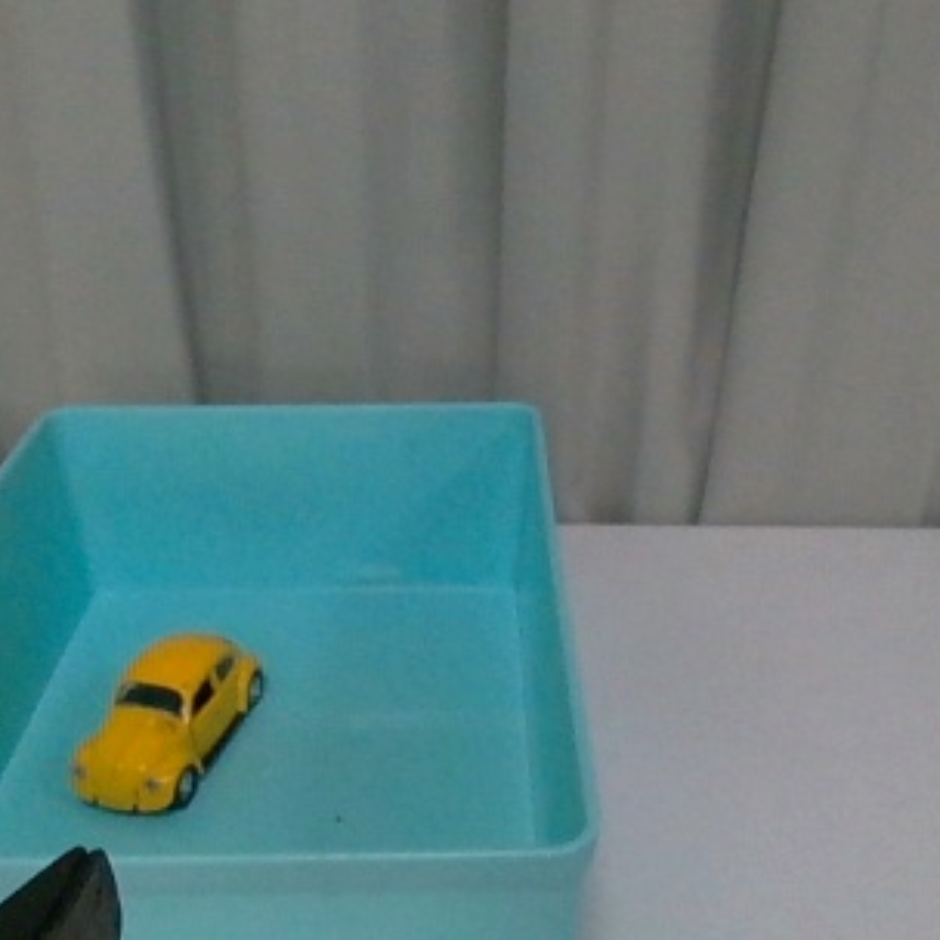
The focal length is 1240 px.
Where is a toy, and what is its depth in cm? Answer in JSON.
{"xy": [193, 687], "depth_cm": 48.5}
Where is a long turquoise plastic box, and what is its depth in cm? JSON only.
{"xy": [400, 626], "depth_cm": 60.9}
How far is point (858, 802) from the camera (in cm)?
50.2
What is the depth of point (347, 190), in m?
0.58
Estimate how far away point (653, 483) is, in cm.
65.8
